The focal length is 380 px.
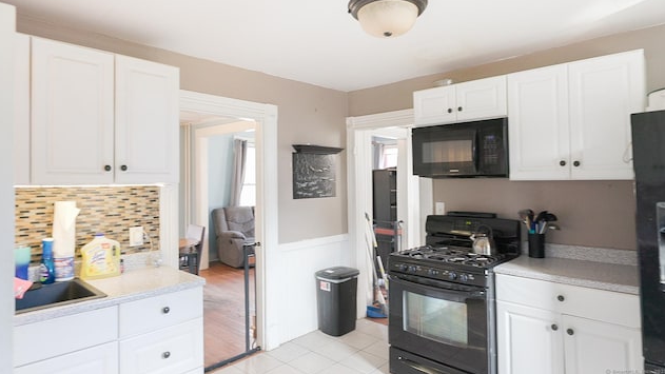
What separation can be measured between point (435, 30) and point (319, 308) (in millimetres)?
2650

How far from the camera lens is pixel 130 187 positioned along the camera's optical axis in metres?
2.59

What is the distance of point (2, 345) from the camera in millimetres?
848

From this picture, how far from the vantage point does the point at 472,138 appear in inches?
111

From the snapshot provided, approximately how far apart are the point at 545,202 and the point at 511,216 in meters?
0.26

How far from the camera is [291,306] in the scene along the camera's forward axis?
355 cm

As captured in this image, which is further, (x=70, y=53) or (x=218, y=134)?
(x=218, y=134)

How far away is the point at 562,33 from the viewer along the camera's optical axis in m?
2.52

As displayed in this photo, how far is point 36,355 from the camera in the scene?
167 cm

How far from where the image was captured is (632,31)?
2.48m

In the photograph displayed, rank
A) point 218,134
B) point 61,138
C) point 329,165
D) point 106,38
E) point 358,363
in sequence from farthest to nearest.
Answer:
1. point 218,134
2. point 329,165
3. point 358,363
4. point 106,38
5. point 61,138

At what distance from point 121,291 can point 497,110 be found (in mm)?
2646

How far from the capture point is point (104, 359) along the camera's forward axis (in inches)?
73.4

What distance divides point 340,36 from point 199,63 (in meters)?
1.14

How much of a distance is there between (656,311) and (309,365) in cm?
228

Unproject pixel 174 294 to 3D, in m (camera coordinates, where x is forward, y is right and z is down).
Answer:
(2.11, -0.87, 0.59)

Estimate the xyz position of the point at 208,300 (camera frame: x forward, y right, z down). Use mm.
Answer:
(4765, -1548, 1416)

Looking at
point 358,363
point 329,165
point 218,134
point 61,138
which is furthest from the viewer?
point 218,134

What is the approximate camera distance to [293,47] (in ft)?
8.95

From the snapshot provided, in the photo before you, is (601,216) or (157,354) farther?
(601,216)

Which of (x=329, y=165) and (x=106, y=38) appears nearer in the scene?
(x=106, y=38)

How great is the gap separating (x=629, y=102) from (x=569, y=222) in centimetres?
90

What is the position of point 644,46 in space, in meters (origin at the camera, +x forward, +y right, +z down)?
(2.45, 1.99, -0.90)
